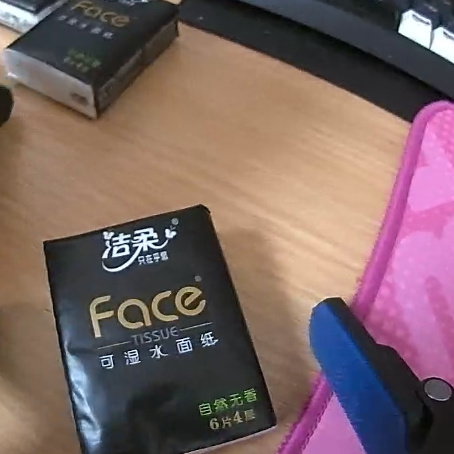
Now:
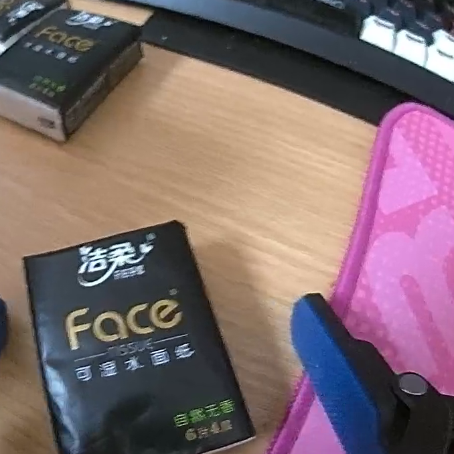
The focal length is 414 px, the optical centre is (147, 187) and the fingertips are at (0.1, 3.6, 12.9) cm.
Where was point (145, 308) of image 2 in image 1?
[169, 295]
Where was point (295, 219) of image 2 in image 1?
[324, 211]
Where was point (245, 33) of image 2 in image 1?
[283, 18]
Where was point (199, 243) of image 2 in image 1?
[225, 230]
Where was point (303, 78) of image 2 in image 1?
[339, 69]
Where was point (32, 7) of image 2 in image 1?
out of view
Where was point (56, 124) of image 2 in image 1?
[88, 100]
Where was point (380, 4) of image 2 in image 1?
out of view
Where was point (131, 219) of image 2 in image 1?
[160, 202]
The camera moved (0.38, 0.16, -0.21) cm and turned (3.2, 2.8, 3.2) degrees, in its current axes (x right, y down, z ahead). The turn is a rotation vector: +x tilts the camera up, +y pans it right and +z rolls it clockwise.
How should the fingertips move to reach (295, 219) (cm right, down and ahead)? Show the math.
In image 1: (324, 211)
Lens distortion: too large to triangulate
Depth by eye ≈ 13.8 cm
Right of the camera ≈ 5.2 cm
Down from the camera ≈ 1.1 cm
Offset = (right, down, depth) - fingertips = (5.2, 1.1, 13.8) - (0.1, 3.6, 12.9) = (5.1, -2.5, 0.9) cm
Between the fingers? no
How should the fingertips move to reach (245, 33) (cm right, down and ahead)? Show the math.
In image 1: (283, 18)
Lens distortion: too large to triangulate
Depth by eye ≈ 19.9 cm
Right of the camera ≈ 5.0 cm
Down from the camera ≈ -8.0 cm
Offset = (right, down, depth) - fingertips = (5.0, -8.0, 19.9) - (0.1, 3.6, 12.9) = (4.9, -11.6, 7.0) cm
Between the fingers? no
